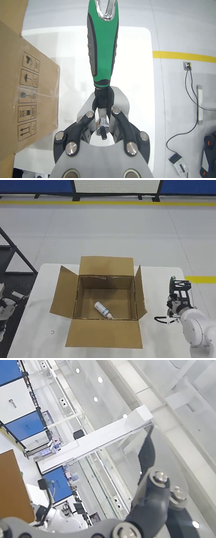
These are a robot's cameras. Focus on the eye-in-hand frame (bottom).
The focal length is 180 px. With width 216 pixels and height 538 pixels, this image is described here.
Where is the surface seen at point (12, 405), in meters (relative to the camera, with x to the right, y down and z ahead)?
(-2.018, -0.900, 3.351)

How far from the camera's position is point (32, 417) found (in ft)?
13.65

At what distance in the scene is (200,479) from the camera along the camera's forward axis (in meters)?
5.28

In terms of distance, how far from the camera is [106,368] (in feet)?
19.25

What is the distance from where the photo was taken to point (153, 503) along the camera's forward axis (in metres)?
0.08

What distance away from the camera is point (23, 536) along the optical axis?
0.204 feet

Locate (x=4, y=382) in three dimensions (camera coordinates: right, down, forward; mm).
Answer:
(-1812, -1166, 2681)

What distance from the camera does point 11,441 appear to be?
4286 millimetres

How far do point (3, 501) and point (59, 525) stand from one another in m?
0.20

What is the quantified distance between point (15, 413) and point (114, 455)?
4.65m

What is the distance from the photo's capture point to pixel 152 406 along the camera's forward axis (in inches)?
211.46

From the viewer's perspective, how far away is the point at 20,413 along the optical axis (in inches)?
149.46

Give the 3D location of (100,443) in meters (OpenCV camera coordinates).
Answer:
(-0.229, -0.199, 6.066)

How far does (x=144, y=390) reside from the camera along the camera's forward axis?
17.736ft

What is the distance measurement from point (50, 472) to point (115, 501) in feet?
8.80
